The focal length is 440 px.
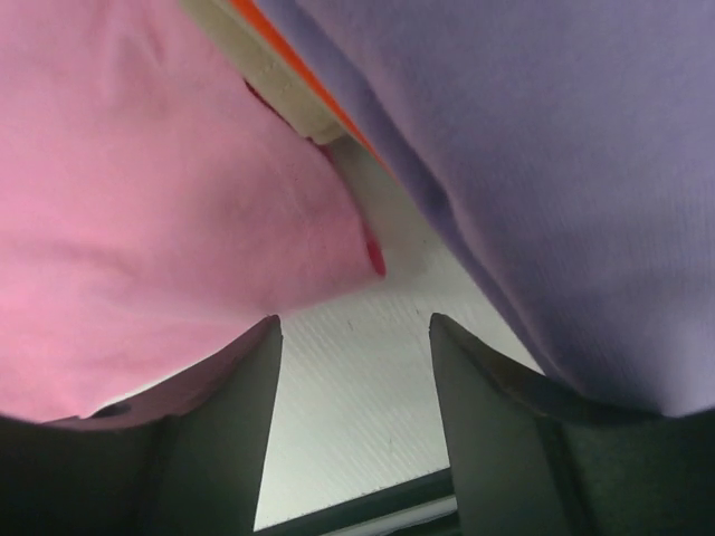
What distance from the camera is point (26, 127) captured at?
14.9 cm

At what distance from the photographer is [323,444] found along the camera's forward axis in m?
0.203

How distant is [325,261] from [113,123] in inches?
3.37

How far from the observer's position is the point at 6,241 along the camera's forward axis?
0.169m

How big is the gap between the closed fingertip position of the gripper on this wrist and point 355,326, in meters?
0.024

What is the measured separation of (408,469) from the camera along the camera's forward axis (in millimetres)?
205

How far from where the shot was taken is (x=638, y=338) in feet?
0.215

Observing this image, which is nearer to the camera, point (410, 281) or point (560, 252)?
point (560, 252)

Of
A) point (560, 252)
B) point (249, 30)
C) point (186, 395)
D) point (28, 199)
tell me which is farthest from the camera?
point (28, 199)

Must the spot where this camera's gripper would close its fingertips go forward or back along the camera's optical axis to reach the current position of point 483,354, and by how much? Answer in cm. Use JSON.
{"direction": "back", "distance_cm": 4.7}

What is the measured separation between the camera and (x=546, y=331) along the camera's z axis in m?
0.069

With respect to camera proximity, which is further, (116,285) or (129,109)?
(116,285)

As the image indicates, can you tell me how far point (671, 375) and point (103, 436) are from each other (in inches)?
3.15

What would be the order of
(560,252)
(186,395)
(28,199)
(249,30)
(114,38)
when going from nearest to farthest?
1. (560,252)
2. (186,395)
3. (249,30)
4. (114,38)
5. (28,199)

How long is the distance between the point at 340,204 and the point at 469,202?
0.095 meters

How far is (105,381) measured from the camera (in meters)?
0.196

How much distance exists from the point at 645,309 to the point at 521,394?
0.026 metres

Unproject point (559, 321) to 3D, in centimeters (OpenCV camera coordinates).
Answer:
(3.1, 0.7, 6.7)

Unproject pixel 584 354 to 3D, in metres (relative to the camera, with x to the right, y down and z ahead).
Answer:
(0.036, 0.013, 0.070)

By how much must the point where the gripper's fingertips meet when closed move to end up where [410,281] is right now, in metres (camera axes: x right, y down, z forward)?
(0.021, -0.015, 0.014)

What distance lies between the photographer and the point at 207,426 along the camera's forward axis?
0.078 meters

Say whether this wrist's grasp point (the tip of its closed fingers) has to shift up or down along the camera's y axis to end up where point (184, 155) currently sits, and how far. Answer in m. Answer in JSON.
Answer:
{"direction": "up", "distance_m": 0.058}

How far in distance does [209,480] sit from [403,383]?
0.115 meters

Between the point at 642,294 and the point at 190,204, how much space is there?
0.460 ft

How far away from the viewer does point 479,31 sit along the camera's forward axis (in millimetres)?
49

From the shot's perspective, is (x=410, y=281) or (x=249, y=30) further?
(x=410, y=281)

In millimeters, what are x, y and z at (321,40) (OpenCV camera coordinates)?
(-6, -38, 71)
